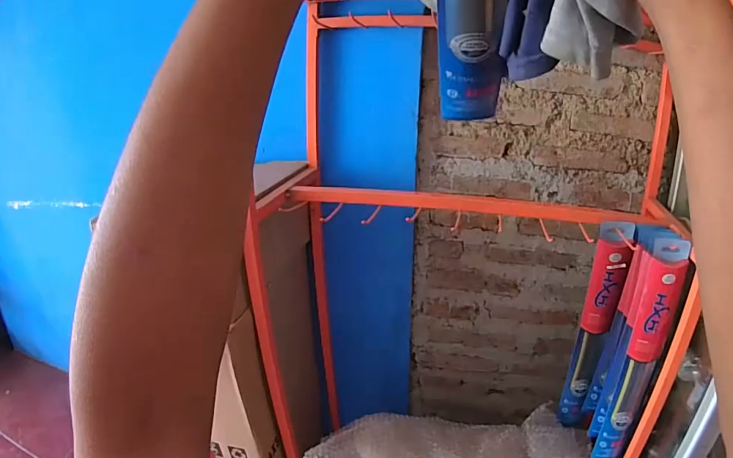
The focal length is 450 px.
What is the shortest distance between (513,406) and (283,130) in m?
0.87

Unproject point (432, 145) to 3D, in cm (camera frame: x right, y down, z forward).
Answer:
(12.7, -16.5, 87.4)

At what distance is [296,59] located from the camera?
2.734ft

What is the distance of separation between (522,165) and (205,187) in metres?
0.76

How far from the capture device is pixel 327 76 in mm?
867

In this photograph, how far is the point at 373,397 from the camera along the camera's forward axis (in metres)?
1.10

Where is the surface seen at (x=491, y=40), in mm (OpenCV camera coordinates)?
(107, -174, 374)

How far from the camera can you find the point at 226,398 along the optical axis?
70.6cm

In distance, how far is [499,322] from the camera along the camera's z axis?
0.97m

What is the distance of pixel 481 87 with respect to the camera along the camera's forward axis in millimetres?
451

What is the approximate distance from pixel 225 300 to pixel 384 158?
0.70 meters

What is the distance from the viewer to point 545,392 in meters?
1.01

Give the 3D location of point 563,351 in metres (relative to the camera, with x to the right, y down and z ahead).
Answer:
(0.461, 0.287, 0.963)

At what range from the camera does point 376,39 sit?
0.80m

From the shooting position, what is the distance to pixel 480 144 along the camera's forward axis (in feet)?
2.76

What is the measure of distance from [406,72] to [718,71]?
694mm
